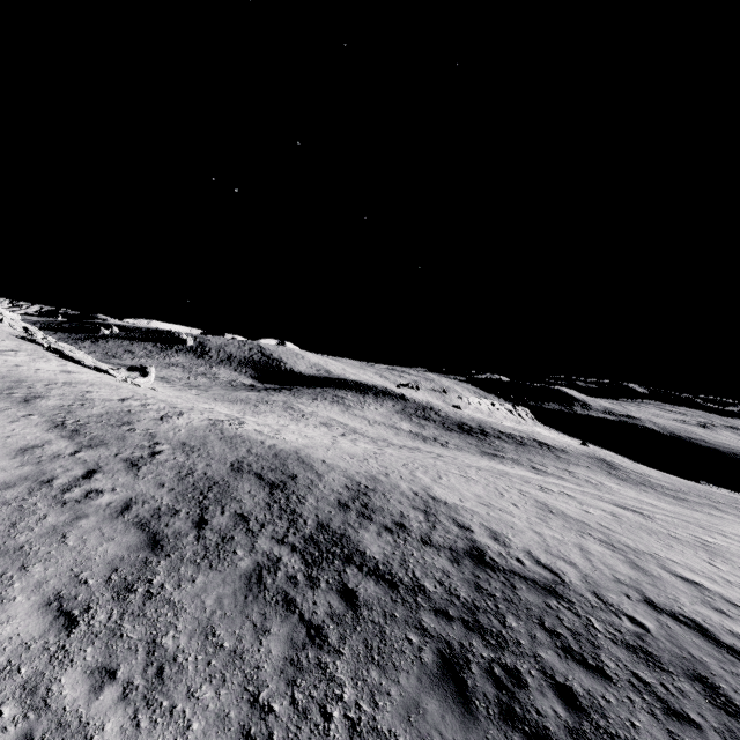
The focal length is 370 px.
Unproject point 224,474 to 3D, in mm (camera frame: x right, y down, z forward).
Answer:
(-4709, 3396, 12008)

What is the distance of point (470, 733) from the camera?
5422 millimetres

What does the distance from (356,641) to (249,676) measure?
6.27 feet

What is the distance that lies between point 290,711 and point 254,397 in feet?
162

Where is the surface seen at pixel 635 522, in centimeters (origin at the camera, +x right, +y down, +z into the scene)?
(1188, 681, 1656)

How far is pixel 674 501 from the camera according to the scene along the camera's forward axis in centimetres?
4206

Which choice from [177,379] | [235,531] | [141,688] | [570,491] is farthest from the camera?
[177,379]

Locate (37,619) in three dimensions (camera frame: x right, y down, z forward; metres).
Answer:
(-5.23, 3.92, 5.82)

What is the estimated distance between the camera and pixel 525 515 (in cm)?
1396

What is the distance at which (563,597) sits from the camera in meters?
8.86

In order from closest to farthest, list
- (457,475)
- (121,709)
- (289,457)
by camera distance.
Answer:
1. (121,709)
2. (289,457)
3. (457,475)

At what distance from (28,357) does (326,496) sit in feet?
63.1

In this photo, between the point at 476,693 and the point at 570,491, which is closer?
the point at 476,693

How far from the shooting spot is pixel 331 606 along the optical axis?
290 inches

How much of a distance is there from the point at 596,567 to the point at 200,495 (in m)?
11.5

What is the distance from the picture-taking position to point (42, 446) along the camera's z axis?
1105cm

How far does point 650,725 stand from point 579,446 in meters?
70.7

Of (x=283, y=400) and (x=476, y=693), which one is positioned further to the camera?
(x=283, y=400)

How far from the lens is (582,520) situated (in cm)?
1491

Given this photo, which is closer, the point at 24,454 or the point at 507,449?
the point at 24,454

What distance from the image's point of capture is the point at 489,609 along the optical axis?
7.97 meters

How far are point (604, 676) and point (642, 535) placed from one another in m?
10.2

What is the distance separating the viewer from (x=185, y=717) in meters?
4.94
